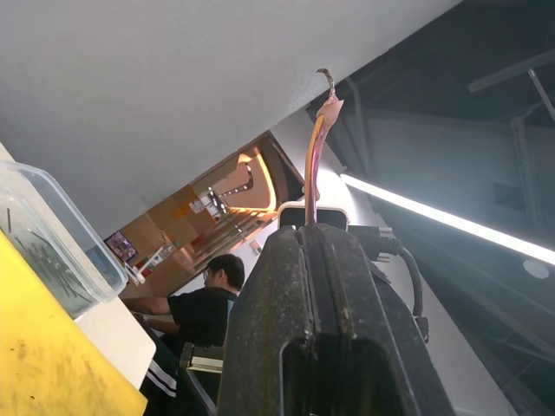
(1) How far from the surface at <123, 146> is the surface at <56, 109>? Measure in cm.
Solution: 17.8 centimetres
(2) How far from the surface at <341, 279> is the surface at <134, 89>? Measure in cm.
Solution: 79.9 centimetres
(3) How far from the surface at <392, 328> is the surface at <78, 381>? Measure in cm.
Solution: 36.1 centimetres
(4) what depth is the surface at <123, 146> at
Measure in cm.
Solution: 83.1 centimetres
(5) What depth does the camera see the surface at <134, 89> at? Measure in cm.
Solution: 74.0 centimetres
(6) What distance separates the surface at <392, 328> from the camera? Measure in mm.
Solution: 61 millimetres
